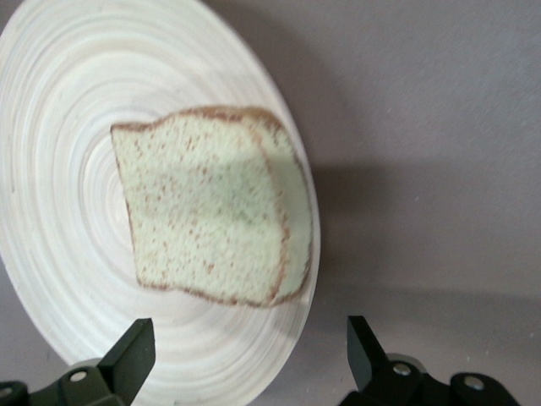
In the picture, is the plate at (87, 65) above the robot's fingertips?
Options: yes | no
yes
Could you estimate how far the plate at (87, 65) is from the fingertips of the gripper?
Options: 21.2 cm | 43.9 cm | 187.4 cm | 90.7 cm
21.2 cm
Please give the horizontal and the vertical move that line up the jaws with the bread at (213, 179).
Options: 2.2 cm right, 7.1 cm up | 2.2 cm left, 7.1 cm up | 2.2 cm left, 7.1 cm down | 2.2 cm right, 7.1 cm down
2.2 cm left, 7.1 cm up
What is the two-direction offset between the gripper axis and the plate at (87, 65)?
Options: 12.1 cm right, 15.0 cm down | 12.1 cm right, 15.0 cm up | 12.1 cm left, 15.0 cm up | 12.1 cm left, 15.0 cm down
12.1 cm left, 15.0 cm up
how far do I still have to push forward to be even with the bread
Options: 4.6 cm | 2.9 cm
2.9 cm
